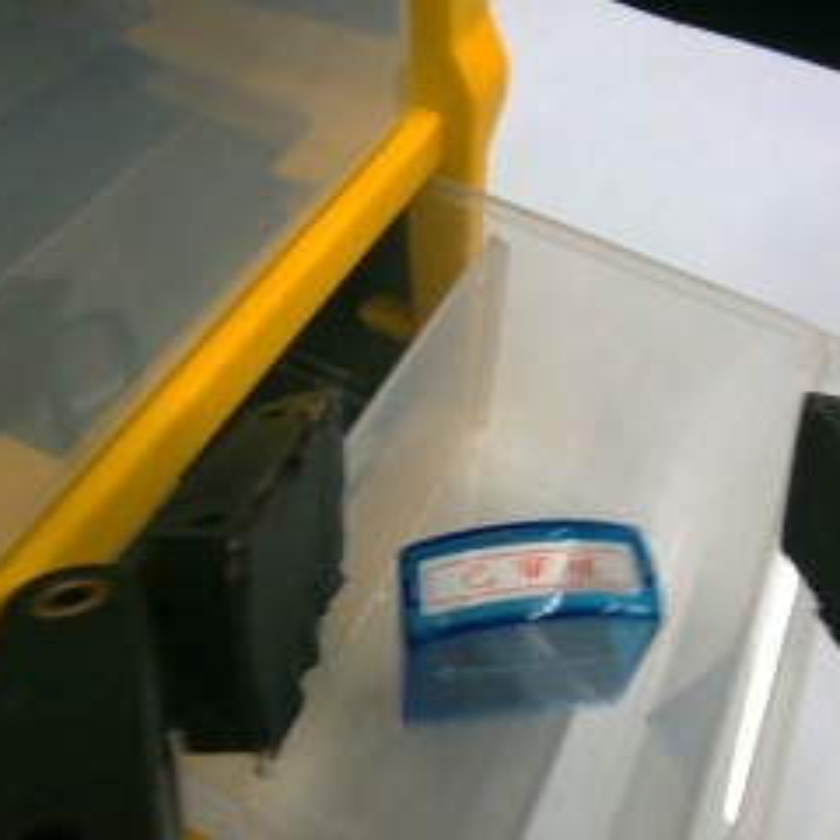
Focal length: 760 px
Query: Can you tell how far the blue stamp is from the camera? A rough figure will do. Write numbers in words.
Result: One hundred thirty millimetres
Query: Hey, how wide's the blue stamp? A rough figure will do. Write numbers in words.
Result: Forty-six millimetres
